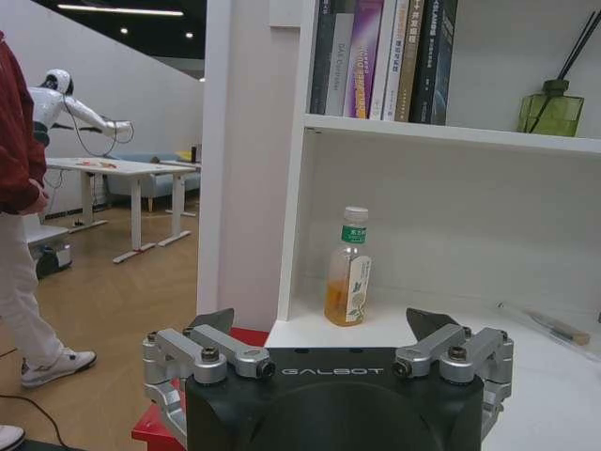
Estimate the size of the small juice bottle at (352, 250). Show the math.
Real size ≈ 20.3 cm
Edge pixels: (342, 325), (358, 207)
Size in the image = √((358 - 342)² + (325 - 207)²) = 119 px
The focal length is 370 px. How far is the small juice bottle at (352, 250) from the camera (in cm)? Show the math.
Depth = focal length · real size / size in the image = 370 · 20.3 / 119 = 63.1 cm
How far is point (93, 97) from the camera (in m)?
4.543
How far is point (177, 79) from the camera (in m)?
5.798
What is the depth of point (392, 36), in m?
0.575
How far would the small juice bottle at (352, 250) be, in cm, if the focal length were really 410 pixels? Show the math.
Depth = focal length · real size / size in the image = 410 · 20.3 / 119 = 69.9 cm
